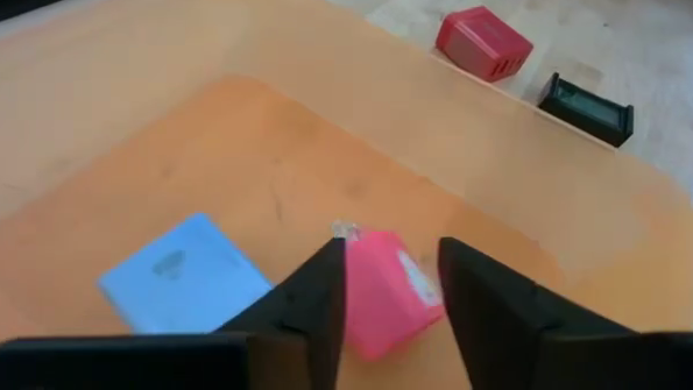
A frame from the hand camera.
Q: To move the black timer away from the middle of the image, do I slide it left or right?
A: Right
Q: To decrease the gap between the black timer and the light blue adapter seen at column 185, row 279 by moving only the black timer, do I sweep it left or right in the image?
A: Left
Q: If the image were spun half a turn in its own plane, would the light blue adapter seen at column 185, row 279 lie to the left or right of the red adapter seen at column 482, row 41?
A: Right
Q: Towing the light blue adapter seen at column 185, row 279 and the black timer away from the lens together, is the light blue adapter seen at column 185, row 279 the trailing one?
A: Yes
